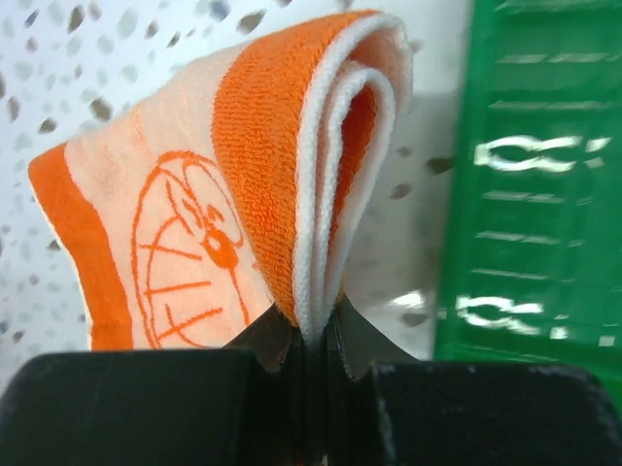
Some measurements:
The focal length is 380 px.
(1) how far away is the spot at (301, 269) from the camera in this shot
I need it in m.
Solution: approx. 0.099 meters
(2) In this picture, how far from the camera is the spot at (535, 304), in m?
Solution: approx. 0.242 meters
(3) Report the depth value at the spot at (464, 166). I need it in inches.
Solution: approx. 9.3 inches
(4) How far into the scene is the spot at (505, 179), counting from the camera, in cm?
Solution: approx. 23.2 centimeters
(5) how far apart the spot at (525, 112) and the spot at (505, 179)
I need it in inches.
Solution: approx. 1.6 inches
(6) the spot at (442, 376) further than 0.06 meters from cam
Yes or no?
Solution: no
